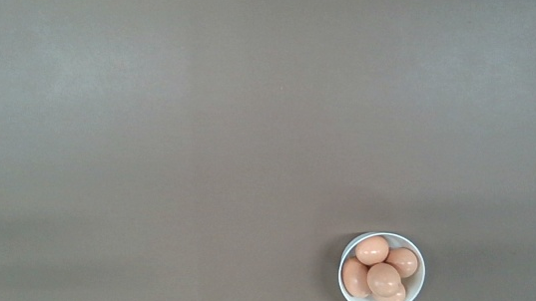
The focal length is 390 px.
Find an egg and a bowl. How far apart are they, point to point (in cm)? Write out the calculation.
Egg: pixel (371, 251), depth ≈ 51.3 cm
Bowl: pixel (413, 283), depth ≈ 53.0 cm
Offset across the image ≈ 7.8 cm
Depth offset = 53.0 - 51.3 = 1.7 cm
Distance = √(offset across the image² + depth offset²) = √(7.8² + 1.7²) = 8.0 cm
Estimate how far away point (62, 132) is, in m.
0.543
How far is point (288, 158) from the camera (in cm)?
54.6
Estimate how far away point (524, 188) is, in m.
0.549
